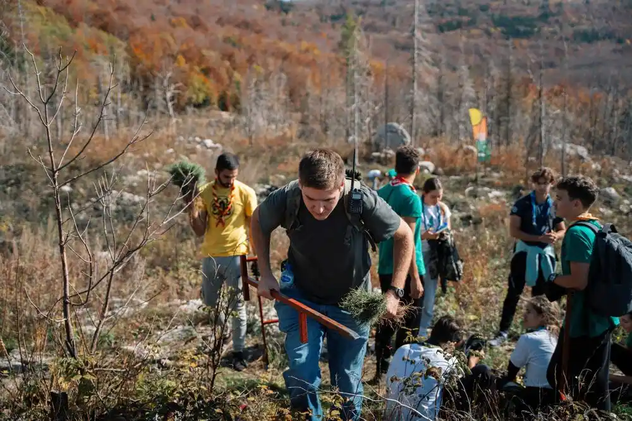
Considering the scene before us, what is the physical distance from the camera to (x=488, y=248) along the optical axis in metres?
7.89

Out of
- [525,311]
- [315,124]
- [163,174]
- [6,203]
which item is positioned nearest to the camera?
[525,311]

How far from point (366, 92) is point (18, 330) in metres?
39.5

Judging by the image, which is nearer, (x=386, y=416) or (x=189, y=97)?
(x=386, y=416)

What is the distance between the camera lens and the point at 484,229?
31.0ft

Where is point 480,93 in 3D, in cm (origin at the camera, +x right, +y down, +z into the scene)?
(1820, -1294, 5647)

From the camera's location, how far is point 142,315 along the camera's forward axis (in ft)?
15.3

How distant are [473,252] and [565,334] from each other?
4566mm

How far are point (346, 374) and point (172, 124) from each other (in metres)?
28.6

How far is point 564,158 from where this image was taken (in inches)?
739

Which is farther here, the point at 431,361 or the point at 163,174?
the point at 163,174

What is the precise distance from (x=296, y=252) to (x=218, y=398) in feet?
2.89

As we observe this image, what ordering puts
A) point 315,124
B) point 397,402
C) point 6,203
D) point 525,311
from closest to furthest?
point 397,402
point 525,311
point 6,203
point 315,124

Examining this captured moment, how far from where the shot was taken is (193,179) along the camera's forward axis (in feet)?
13.8

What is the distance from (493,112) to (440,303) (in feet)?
154

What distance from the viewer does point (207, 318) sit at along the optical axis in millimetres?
5477

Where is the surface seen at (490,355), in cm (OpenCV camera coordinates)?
(157, 131, 459)

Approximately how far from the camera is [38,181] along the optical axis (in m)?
11.1

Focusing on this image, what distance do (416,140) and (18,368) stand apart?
68.5 ft

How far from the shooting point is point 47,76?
18.0 meters

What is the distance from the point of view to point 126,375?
2822 mm

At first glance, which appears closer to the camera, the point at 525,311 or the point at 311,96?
the point at 525,311

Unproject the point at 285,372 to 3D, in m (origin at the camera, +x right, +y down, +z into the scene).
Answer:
(-0.16, 0.88, 2.76)
